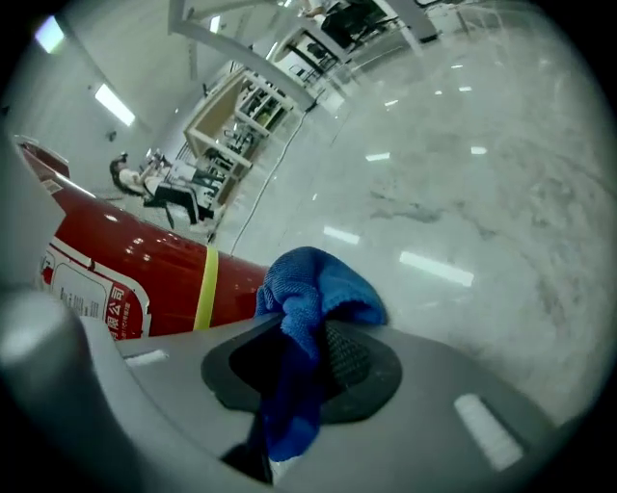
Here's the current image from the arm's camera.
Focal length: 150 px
Find the distance between point (183, 203) and the camera. [feet] Reply in plain English.

Point (183, 203) sits about 4.0 ft away.

Quick one: depth of point (193, 176), in feet? Reply in plain English.

The camera is 9.4 ft from point (193, 176).

From this vantage point, how far off is point (181, 219), in feet? Reply in plain English.

Close to 7.4 ft.

How distant is point (183, 203) from point (193, 176), in feet? Reply in plain English.

Just about 8.4 ft.

